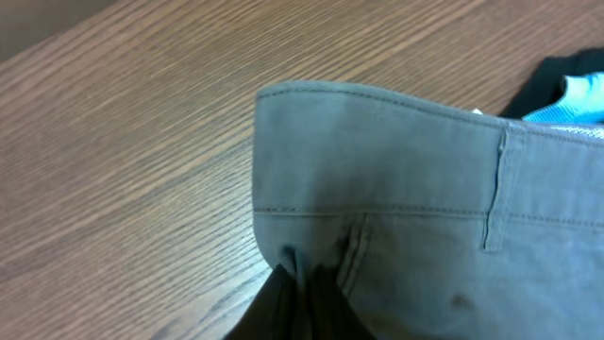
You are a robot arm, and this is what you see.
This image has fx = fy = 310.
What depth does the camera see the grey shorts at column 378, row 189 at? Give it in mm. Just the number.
206
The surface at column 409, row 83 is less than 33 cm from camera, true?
Yes
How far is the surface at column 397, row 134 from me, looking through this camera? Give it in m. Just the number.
0.209
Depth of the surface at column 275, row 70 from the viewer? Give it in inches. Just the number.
9.3
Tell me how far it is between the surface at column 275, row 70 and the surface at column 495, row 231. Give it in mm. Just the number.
192
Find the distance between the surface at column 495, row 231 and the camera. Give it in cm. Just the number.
20.1
